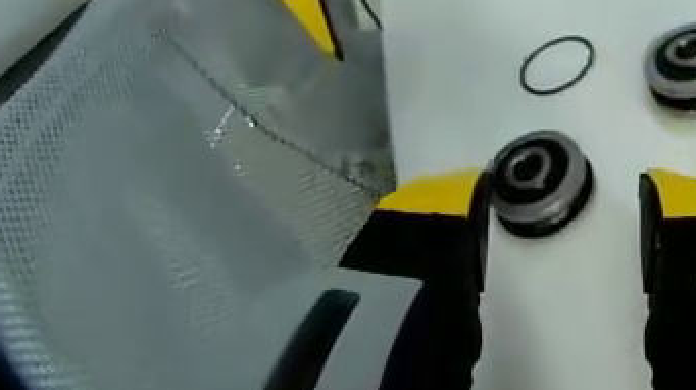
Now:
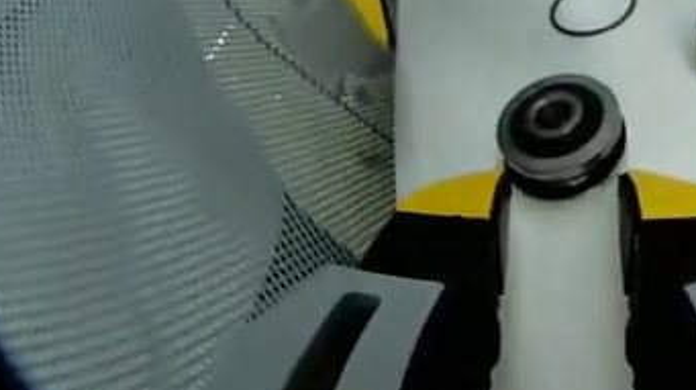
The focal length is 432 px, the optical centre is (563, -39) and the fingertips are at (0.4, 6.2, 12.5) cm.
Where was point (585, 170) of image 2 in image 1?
[559, 210]
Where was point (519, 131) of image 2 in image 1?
[501, 184]
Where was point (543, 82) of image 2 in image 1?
[518, 141]
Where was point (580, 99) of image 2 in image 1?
[549, 151]
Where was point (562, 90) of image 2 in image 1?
[533, 146]
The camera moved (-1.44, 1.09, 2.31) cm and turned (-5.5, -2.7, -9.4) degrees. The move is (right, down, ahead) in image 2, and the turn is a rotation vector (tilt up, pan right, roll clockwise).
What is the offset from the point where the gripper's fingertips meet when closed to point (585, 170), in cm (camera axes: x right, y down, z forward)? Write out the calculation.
Match in image 1: (559, 210)
Lens distortion: too large to triangulate
Depth by eye: about 11.8 cm
Right of the camera: about 0.6 cm
Down from the camera: about 6.2 cm
Offset = (right, down, depth) - fingertips = (0.6, 6.2, 11.8) - (0.4, 6.2, 12.5) = (0.2, 0.0, -0.7) cm
Between the fingers? yes
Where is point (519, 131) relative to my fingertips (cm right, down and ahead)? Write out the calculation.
Match in image 1: (501, 184)
Lens distortion: too large to triangulate
Depth by eye: about 13.1 cm
Right of the camera: about -1.4 cm
Down from the camera: about 5.5 cm
Offset = (right, down, depth) - fingertips = (-1.4, 5.5, 13.1) - (0.4, 6.2, 12.5) = (-1.8, -0.7, 0.6) cm
Between the fingers? maybe
